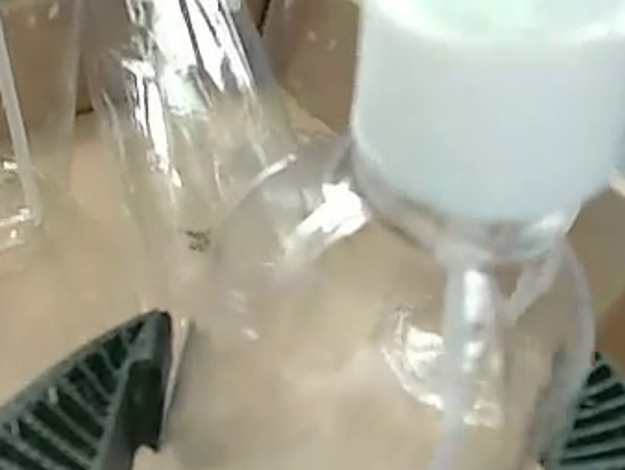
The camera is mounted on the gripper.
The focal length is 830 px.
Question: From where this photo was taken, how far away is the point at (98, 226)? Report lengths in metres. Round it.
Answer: Around 0.20 metres

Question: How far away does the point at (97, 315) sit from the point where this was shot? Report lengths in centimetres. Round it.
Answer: Around 18 centimetres

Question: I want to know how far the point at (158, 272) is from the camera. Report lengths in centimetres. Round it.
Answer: Around 19 centimetres

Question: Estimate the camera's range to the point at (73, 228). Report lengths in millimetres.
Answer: Around 199 millimetres

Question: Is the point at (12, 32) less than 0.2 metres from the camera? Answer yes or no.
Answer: Yes

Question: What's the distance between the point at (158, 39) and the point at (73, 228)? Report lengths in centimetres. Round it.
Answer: Around 5 centimetres

